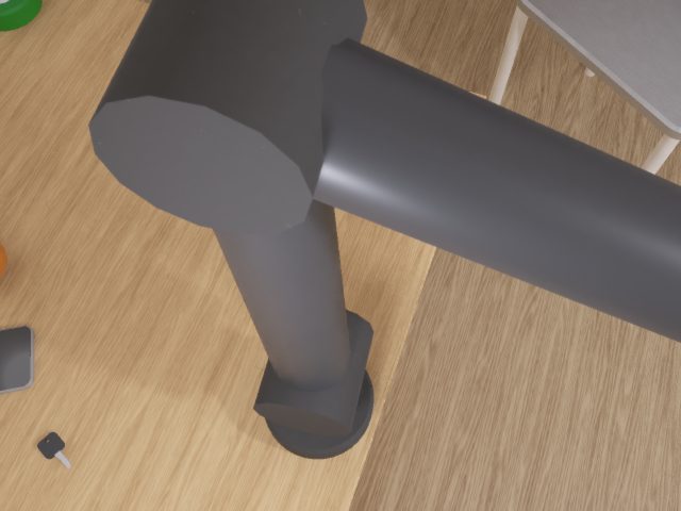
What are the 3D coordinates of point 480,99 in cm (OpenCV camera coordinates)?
(6.1, -6.8, 29.5)

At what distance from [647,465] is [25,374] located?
115.7 centimetres

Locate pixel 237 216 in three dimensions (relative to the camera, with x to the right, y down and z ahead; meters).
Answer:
(-0.045, -0.017, 0.295)

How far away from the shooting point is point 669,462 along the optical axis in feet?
4.397

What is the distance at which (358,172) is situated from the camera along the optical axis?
276mm

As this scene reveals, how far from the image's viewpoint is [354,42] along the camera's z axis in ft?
0.936

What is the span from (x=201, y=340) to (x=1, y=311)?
0.242 m

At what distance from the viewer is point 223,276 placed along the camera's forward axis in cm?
82.2

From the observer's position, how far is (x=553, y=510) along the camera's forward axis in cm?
129.8

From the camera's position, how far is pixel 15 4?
0.980 metres

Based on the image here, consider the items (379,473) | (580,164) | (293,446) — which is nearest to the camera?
(580,164)

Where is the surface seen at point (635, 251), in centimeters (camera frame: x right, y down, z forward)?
(12.8, -0.2, 29.4)

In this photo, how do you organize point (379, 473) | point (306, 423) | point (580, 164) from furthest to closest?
point (379, 473), point (306, 423), point (580, 164)

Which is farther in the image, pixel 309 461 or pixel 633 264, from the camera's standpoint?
pixel 309 461

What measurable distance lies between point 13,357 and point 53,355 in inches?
1.68

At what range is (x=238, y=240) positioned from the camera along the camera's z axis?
350mm

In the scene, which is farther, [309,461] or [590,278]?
[309,461]

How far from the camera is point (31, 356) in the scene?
2.515ft

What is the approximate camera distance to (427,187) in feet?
0.916

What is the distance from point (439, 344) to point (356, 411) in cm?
76.5

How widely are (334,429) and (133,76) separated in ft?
1.439

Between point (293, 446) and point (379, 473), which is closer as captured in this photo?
point (293, 446)

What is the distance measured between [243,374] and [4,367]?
26.7cm
